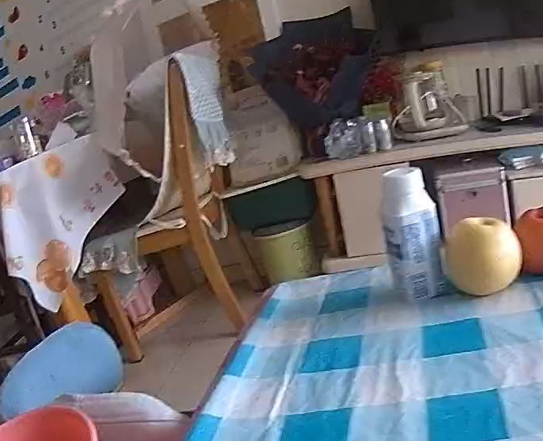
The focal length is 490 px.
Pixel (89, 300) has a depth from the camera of 1576 millimeters.
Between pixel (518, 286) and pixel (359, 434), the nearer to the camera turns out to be pixel (359, 434).
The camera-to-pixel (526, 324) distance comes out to 379 millimeters.
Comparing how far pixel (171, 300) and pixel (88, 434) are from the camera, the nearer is pixel (88, 434).
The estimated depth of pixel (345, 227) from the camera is 1569 millimeters.
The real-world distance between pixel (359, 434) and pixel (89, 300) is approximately 1441 millimeters.
